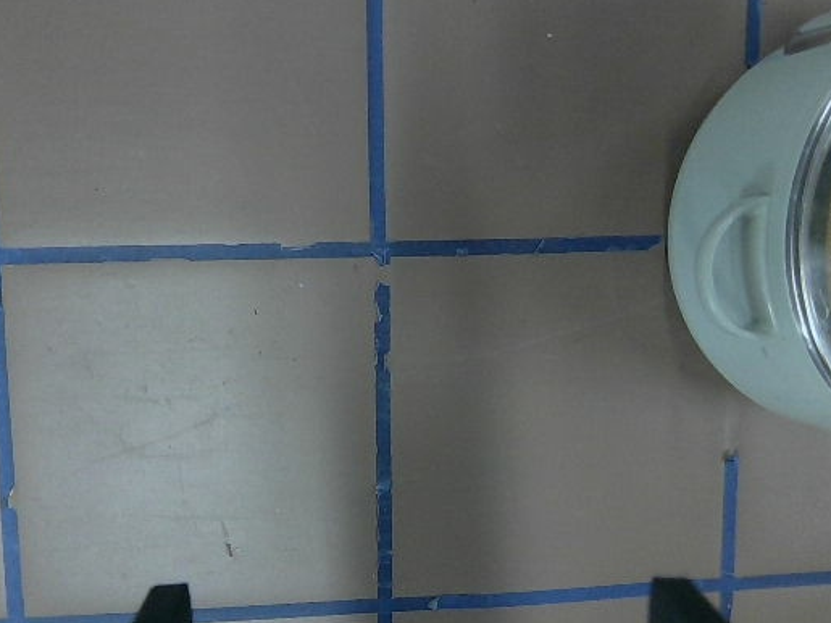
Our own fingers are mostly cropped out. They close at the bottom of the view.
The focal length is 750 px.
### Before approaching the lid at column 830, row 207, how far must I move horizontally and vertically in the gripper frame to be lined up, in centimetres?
Go 21.5 cm right and 9.4 cm up.

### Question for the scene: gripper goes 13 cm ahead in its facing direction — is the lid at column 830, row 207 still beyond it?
Yes

